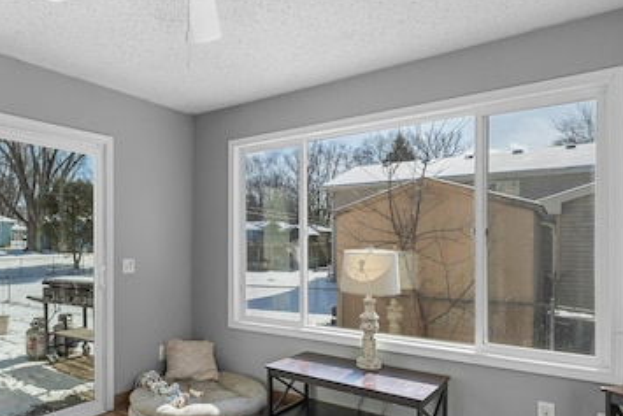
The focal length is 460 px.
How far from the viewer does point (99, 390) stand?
3.28 metres

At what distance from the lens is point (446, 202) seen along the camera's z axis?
10.9ft

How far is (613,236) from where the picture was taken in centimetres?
280

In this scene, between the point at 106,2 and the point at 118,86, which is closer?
the point at 106,2

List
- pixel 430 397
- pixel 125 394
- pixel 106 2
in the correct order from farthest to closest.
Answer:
pixel 125 394 → pixel 430 397 → pixel 106 2

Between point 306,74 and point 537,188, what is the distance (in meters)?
1.66

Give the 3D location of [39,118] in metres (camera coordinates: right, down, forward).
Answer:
(-1.89, -0.62, 3.00)

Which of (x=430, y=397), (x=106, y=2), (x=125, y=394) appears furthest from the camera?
(x=125, y=394)

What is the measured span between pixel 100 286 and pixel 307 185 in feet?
6.02

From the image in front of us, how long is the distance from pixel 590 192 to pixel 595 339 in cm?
82

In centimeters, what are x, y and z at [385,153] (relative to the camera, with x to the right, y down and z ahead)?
(49, -37, 356)

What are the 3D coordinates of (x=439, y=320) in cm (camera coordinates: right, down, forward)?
(82, 77, 329)

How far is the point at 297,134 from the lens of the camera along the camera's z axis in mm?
3813

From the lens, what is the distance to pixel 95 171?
3419mm

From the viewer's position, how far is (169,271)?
400 centimetres

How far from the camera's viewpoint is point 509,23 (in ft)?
9.67

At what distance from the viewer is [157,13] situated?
2457 mm

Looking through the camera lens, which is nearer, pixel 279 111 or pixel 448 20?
pixel 448 20

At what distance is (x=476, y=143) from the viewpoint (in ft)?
10.6

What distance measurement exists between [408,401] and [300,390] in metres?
1.13

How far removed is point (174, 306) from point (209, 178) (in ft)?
4.01

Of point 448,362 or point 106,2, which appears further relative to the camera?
point 448,362

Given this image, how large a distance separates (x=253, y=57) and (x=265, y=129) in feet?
2.95
